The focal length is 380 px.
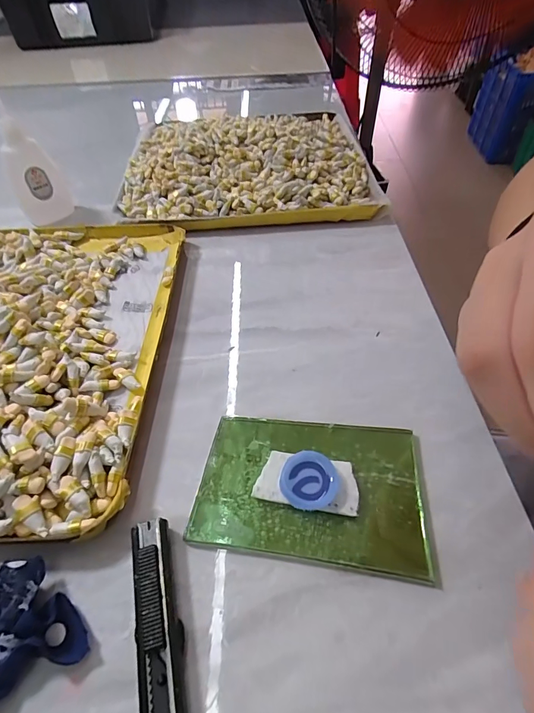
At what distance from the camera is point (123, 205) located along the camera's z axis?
340 mm

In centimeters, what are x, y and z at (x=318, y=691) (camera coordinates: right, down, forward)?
(1.9, 12.1, 13.8)

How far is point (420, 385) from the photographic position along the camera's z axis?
0.723 ft

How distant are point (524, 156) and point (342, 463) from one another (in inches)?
92.58

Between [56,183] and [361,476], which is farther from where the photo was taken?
[56,183]

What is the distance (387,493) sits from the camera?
17.7 cm

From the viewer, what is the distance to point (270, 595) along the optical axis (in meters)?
0.16

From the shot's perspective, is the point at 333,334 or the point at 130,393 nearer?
the point at 130,393

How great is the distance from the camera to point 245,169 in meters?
0.37

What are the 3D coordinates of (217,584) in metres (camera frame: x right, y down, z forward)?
(-0.021, 0.096, 0.160)

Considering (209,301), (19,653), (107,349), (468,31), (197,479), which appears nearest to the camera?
(19,653)

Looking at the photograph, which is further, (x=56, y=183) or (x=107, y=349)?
(x=56, y=183)

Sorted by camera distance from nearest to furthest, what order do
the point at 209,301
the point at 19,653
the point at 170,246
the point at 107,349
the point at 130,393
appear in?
the point at 19,653, the point at 130,393, the point at 107,349, the point at 209,301, the point at 170,246

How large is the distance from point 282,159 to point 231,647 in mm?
364

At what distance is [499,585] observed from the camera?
155mm

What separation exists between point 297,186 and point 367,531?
0.921ft

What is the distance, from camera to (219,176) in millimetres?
361

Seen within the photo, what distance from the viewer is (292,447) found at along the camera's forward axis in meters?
0.20

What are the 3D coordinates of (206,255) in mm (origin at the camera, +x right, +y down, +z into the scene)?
(-49, -82, 310)

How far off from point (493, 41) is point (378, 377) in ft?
2.52

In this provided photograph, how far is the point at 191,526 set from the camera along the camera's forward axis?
0.571ft

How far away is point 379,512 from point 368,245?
0.708 feet

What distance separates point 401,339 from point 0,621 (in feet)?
0.79
